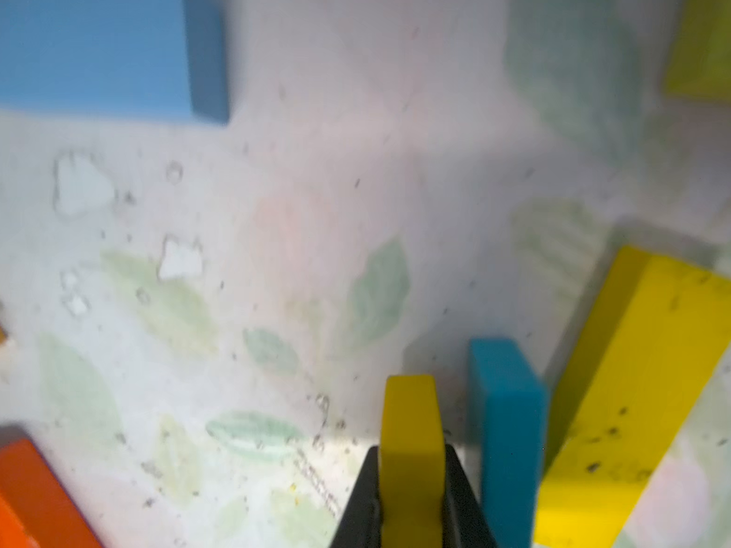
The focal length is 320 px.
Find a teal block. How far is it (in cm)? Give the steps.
Pixel: (507, 424)
Edges: (479, 443), (544, 443)
Apparent span = 544 - 479 = 65 px
Actual span ≈ 1.5 cm
Distance from the camera = focal length · actual span / apparent span = 320 · 1.5 / 65 = 7.4 cm
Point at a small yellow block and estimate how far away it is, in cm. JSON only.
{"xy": [411, 410], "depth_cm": 8.1}
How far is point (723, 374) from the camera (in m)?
0.098
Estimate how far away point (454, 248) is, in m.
0.094
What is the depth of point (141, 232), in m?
0.098
